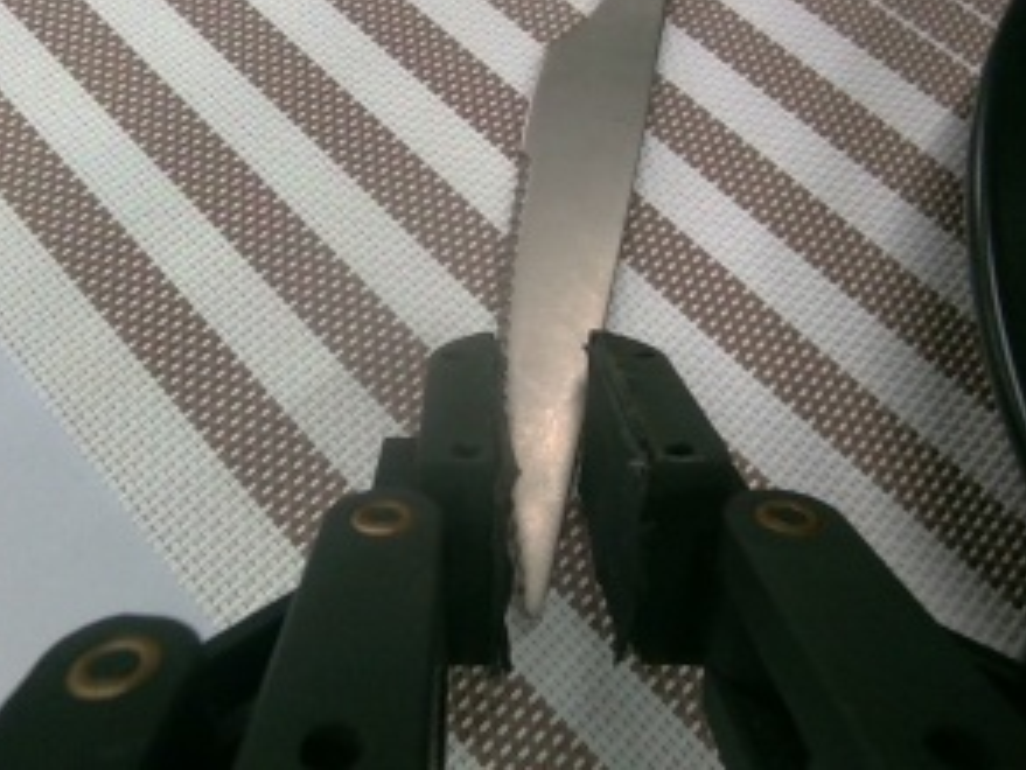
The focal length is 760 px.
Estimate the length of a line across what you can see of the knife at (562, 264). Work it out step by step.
Real size: about 1.3 cm
Opposite edges: (517, 255), (609, 274)
Size in pixels = sqrt((609 - 517)^2 + (274 - 255)^2) = 94 px
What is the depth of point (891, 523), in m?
0.110
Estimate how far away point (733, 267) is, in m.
0.125
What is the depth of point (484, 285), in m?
0.121
